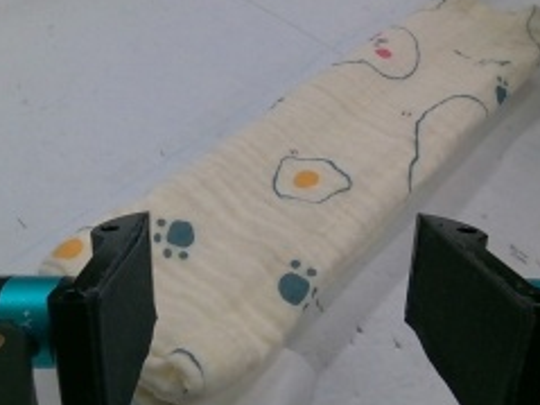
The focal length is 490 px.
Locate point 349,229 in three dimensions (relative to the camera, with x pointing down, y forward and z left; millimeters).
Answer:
(10, 178, -28)

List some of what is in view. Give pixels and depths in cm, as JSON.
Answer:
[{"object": "cloth", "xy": [288, 197], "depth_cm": 18.4}]

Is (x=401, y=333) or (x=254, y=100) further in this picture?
(x=254, y=100)

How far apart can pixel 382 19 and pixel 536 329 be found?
290mm

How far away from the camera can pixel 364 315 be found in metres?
0.183

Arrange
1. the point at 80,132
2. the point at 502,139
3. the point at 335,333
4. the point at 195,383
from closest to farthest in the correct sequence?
the point at 195,383, the point at 335,333, the point at 80,132, the point at 502,139

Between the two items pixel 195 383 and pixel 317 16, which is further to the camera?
pixel 317 16

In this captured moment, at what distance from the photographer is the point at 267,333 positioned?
14.9 centimetres

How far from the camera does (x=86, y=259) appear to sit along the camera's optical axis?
14.7 centimetres

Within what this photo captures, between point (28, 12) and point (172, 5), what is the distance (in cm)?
8.3

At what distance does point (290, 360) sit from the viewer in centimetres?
15.5

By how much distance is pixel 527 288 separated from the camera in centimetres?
7.5

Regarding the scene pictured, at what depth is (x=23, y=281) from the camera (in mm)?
79

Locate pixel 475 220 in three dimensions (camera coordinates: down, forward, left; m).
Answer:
(0.008, 0.224, -0.091)

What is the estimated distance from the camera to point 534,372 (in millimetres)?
72

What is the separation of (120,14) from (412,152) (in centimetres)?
18.6

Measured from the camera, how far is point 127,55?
26.0 cm

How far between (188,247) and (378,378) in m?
0.079
